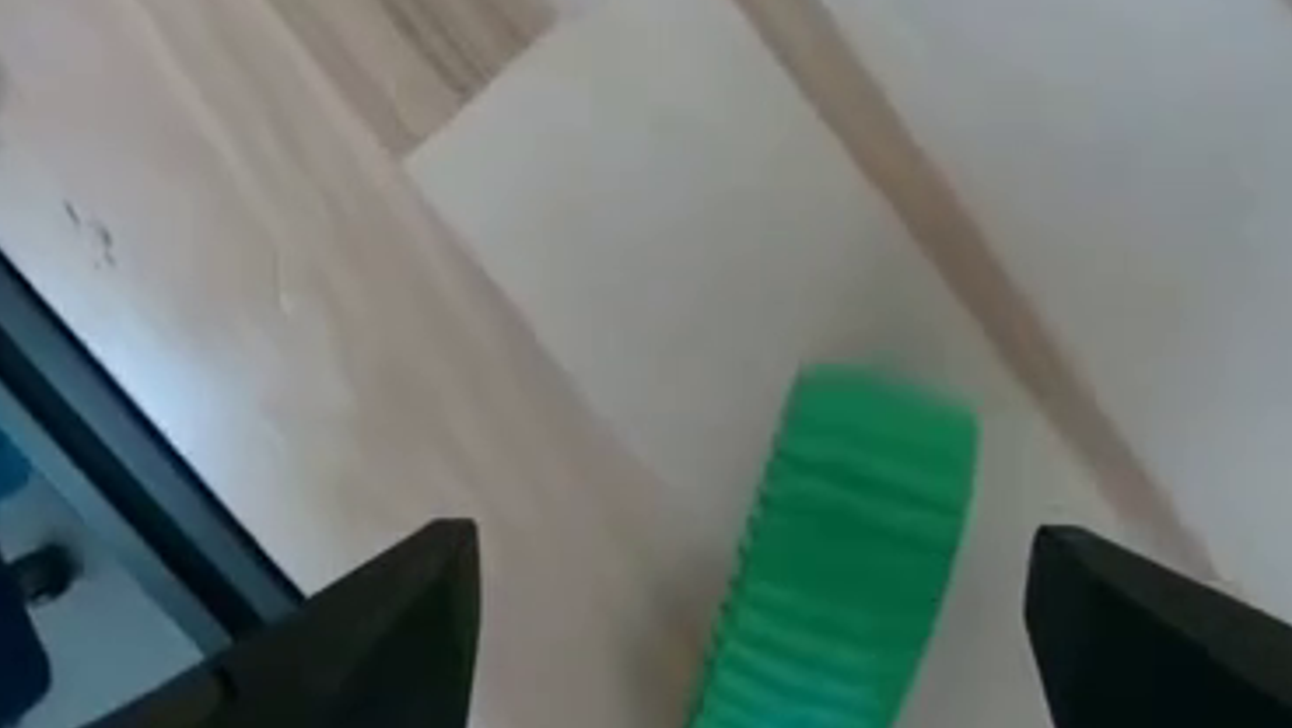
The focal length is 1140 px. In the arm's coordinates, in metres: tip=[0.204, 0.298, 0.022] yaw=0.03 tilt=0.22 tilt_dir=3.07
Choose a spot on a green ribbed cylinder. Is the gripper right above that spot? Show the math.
Green ribbed cylinder: at (821, 614)
Spot straight below the gripper: (769, 542)
Offset right in the picture ≈ 0.006 m
Offset up in the picture ≈ -0.007 m
Picture right, in the arm's axes = (cos(yaw), sin(yaw)) = (cos(0.03), sin(0.03)) = (1.000, 0.030)
Picture up, in the arm's axes = (-sin(yaw), cos(yaw)) = (-0.030, 1.000)
Move = offset right × picture right + offset up × picture up = 0.006 × (1.000, 0.030) + (-0.007) × (-0.030, 1.000) = (0.006, -0.007) m
Goal = tip + move = (0.204, 0.298) + (0.006, -0.007) = (0.210, 0.291) m
Length of the move = √(0.006² + (-0.007)²) = 0.009 m
Lined up (within 0.02 m)? 0.009 < 0.02, so yes
